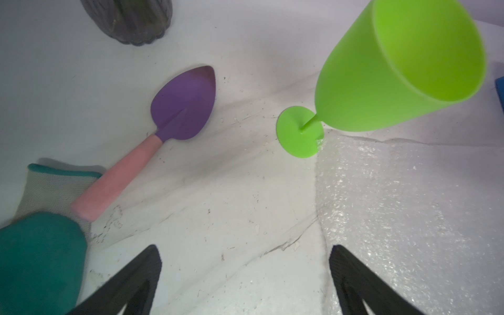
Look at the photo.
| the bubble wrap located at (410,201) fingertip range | 31.1 cm |
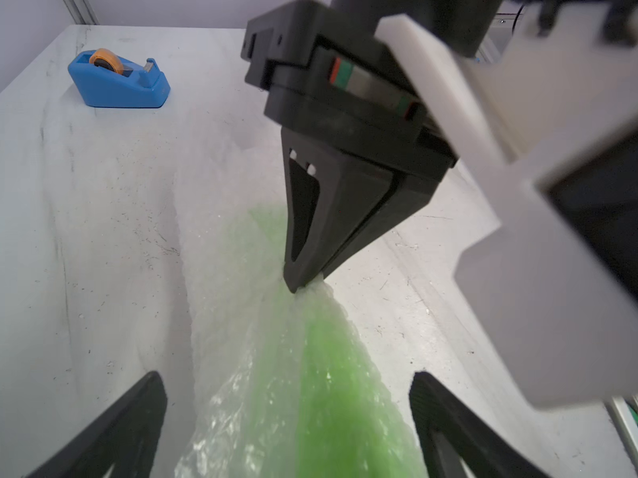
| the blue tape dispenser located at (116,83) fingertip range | 43.9 cm |
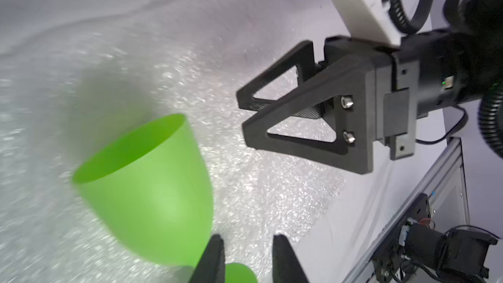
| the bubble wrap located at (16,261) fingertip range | 20.1 cm |
